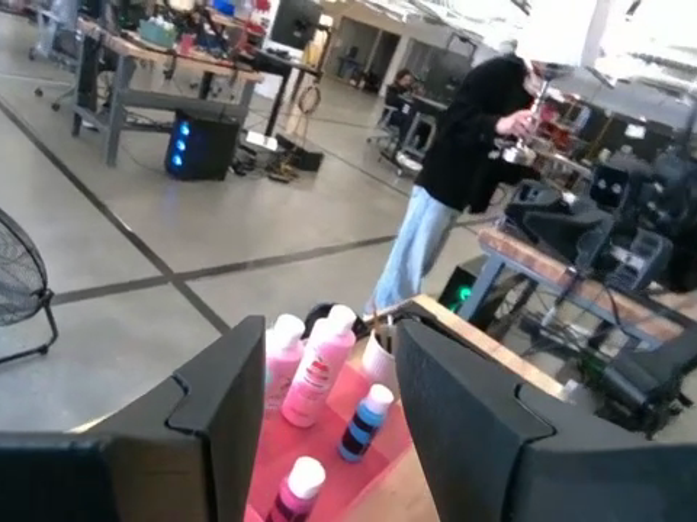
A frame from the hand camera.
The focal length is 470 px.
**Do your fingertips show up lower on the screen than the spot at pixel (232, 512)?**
No.

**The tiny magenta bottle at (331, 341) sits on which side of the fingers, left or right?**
Right, as far as I can tell.

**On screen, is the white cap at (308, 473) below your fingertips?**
Yes.

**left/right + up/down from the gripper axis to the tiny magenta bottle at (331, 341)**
Shift 3.8 cm to the right and 20.5 cm down.

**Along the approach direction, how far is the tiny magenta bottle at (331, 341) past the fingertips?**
37.0 cm ahead.

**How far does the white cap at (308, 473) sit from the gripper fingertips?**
My estimate: 33.4 cm.

